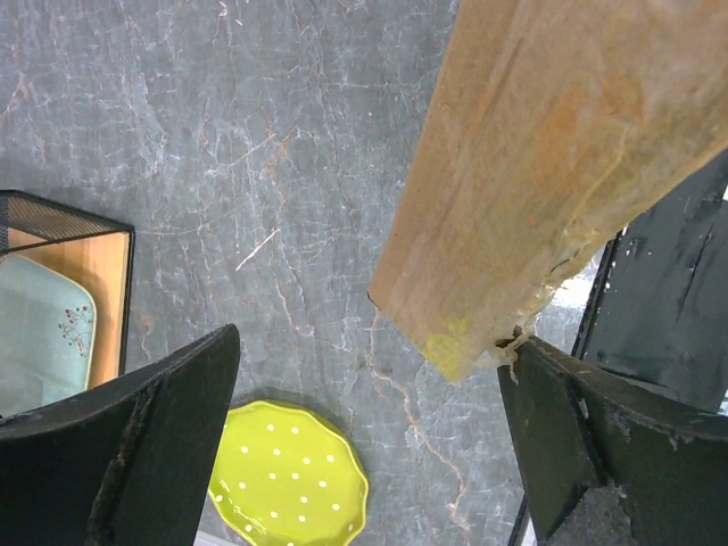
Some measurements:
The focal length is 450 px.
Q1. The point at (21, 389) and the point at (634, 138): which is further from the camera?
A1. The point at (21, 389)

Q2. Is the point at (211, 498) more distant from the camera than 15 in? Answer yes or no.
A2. Yes

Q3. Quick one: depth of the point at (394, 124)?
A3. About 15.3 in

